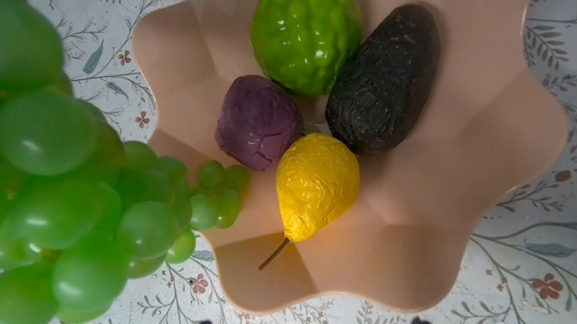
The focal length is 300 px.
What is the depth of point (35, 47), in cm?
6.4
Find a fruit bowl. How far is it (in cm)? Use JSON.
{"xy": [489, 135], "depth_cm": 16.8}
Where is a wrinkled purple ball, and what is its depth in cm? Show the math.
Location: (261, 124)
Endpoints: (235, 158), (281, 86)
Size in the image = √((281 − 235)² + (158 − 86)²) = 85 px
Actual size ≈ 5.1 cm
Depth = focal length × actual size ÷ size in the image = 300 × 5.1 ÷ 85 = 18.0 cm
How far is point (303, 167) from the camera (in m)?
0.168
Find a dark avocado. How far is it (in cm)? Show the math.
Location: (382, 87)
Endpoints: (349, 58), (426, 100)
Size in the image = √((426 − 349)² + (100 − 58)²) = 88 px
Actual size ≈ 5.2 cm
Depth = focal length × actual size ÷ size in the image = 300 × 5.2 ÷ 88 = 17.7 cm
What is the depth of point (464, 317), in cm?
20.0
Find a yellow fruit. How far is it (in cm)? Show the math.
Location: (317, 178)
Endpoints: (279, 205), (353, 154)
Size in the image = √((353 − 279)² + (205 − 154)²) = 90 px
Actual size ≈ 5.2 cm
Depth = focal length × actual size ÷ size in the image = 300 × 5.2 ÷ 90 = 17.3 cm
